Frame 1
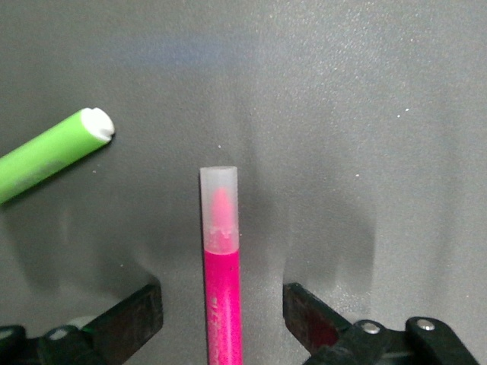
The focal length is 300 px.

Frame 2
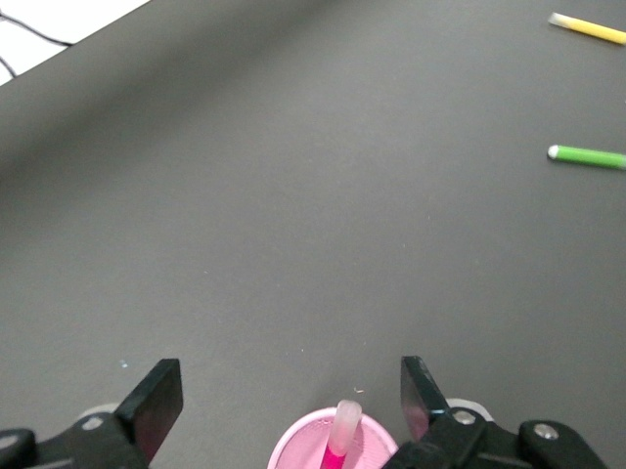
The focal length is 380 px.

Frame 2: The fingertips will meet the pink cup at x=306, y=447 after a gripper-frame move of 0.1 in right, 4.7 in down and 5.2 in forward.
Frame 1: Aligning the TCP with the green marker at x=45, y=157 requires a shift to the left.
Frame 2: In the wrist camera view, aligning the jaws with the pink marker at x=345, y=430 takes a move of 1.2 in right and 3.3 in down.
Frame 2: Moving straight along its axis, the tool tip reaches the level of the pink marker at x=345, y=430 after 3.9 in.
